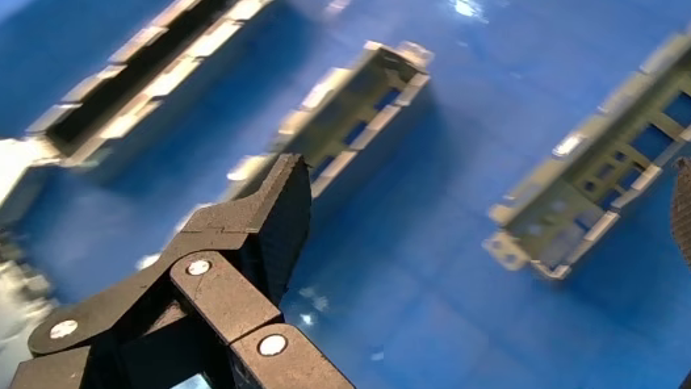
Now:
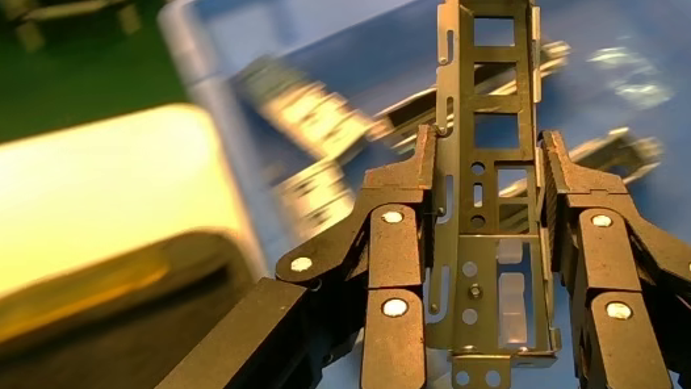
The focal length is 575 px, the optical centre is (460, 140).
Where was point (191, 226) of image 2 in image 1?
out of view
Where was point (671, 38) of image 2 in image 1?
out of view
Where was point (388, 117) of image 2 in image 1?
[51, 134]
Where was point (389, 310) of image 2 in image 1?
on the gripper
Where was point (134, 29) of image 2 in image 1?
out of view
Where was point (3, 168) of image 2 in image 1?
out of view
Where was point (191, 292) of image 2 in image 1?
out of view
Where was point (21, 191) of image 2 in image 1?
out of view
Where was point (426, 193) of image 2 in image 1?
on the gripper
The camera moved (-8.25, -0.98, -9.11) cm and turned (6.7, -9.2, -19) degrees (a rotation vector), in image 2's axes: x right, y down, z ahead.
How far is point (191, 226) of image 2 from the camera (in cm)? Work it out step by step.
Match in image 1: out of view, so can't triangulate
Depth by eye ~ 63.3 cm
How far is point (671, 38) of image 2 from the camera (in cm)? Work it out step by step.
Match in image 1: out of view, so can't triangulate
Depth by eye ~ 41.1 cm
